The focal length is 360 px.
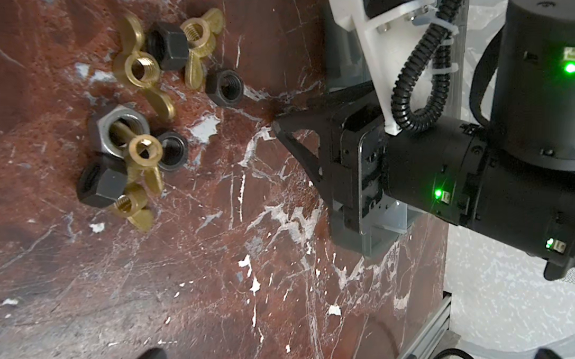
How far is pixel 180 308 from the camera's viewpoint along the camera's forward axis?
24.5cm

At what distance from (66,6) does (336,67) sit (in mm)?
192

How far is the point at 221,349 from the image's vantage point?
275 millimetres

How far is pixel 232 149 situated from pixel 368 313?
0.982 ft

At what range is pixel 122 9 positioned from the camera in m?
0.20

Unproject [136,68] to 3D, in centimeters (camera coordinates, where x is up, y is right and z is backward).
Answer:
(5.5, -7.7, -20.3)

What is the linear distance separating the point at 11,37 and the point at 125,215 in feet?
0.28

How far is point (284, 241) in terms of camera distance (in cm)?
31.0

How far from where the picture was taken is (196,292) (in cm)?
25.3

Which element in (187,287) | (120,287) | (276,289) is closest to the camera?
(120,287)

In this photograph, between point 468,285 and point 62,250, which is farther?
point 468,285

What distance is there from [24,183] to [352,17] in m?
0.17

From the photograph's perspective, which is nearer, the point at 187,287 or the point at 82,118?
the point at 82,118

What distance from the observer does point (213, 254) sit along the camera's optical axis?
0.26 m

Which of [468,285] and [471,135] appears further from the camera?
[468,285]

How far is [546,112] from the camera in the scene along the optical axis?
0.407 ft

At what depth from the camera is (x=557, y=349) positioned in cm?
61.0

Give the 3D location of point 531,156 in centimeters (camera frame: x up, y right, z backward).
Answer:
(0.9, 10.5, -13.7)

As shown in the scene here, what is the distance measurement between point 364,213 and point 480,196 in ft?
0.22

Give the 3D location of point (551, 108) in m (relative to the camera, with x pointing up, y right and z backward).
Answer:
(0.026, 0.103, -0.122)

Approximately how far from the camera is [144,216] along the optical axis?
212 mm

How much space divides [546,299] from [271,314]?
60.1 cm

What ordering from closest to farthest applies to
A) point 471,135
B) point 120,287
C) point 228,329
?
point 471,135 → point 120,287 → point 228,329
